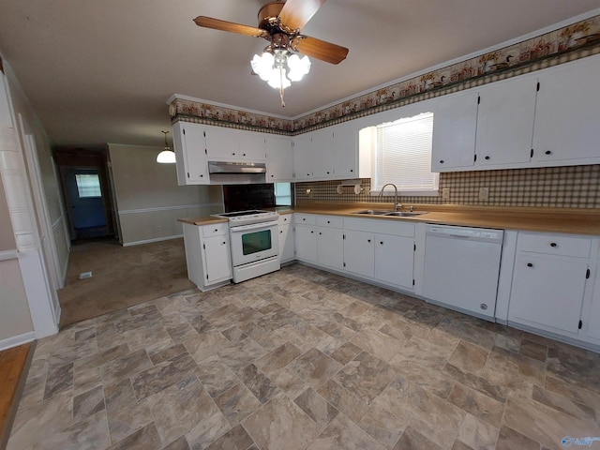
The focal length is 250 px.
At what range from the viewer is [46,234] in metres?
3.17

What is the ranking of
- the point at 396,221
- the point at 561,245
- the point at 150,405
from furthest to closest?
1. the point at 396,221
2. the point at 561,245
3. the point at 150,405

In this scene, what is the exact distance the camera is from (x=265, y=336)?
2.16m

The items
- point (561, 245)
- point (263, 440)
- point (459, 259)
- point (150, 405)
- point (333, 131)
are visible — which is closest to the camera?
point (263, 440)

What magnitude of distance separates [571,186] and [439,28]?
5.77 ft

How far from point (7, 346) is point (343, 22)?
378 centimetres

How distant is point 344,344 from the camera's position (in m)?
2.01

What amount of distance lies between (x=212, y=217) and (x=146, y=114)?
6.52 feet

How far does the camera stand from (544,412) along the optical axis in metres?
1.37

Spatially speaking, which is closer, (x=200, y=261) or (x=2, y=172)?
(x=2, y=172)

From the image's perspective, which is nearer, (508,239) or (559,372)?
(559,372)

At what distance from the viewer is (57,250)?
3816 millimetres

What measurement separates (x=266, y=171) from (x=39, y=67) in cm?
262

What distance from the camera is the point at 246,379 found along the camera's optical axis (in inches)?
66.8

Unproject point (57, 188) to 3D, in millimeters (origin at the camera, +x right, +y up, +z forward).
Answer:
(-5494, 818, 5609)

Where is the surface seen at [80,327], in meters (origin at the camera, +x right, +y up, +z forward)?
(-2.12, -0.99, 2.39)

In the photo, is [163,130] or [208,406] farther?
[163,130]

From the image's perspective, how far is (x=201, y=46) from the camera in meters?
2.06

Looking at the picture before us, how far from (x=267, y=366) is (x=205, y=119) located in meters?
3.07

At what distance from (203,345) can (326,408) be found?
114cm

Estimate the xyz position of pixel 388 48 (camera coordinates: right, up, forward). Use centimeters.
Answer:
(79, 158, 221)

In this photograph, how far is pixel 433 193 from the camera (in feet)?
9.75

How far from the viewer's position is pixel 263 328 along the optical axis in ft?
7.47
